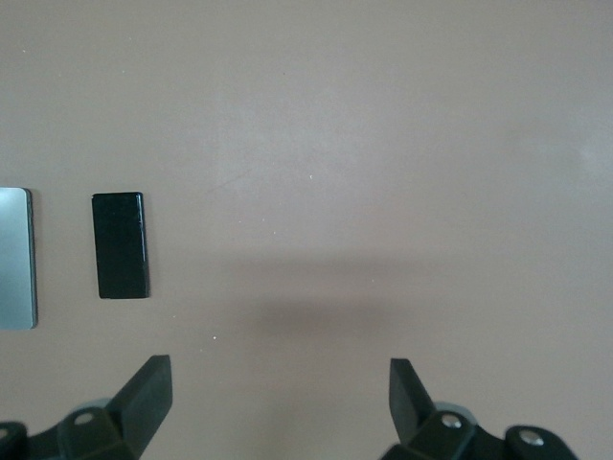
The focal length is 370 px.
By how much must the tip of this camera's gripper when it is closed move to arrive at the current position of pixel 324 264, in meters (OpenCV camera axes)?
(0.034, -0.011, 0.396)

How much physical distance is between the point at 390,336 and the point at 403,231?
165 mm

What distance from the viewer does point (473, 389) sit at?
0.585 metres

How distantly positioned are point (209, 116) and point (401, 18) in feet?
1.015

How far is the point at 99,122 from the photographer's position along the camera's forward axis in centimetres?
53.3

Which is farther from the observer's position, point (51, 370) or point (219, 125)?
point (51, 370)

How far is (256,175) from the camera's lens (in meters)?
0.545

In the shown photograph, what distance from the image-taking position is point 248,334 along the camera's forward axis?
57.0 cm

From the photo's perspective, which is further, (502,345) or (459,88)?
(502,345)

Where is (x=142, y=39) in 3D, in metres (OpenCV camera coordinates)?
(-0.237, -0.273, 0.522)

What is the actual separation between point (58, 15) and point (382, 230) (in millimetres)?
553

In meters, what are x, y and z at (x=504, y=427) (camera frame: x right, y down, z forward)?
(0.316, 0.317, 0.593)

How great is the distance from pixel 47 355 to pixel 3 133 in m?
0.337

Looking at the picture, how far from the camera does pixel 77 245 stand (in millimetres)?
552

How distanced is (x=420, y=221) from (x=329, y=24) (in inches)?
12.37

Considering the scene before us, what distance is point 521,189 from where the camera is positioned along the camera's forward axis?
1.817 feet

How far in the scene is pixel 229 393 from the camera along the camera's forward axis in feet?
1.900

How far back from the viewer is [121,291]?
55.0 centimetres

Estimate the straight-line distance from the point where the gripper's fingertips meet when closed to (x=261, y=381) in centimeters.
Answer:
45.4

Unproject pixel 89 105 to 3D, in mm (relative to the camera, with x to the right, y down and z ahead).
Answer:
(-317, -181, 530)

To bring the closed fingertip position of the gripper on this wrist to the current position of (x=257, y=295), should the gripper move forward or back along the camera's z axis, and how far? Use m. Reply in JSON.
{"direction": "forward", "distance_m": 0.400}

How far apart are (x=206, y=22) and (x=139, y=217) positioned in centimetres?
29.4

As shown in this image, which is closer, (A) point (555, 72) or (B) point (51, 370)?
(A) point (555, 72)

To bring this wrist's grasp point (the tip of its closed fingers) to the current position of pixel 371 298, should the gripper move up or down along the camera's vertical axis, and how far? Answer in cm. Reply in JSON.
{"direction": "down", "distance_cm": 4.3}

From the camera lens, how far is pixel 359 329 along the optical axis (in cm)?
57.1
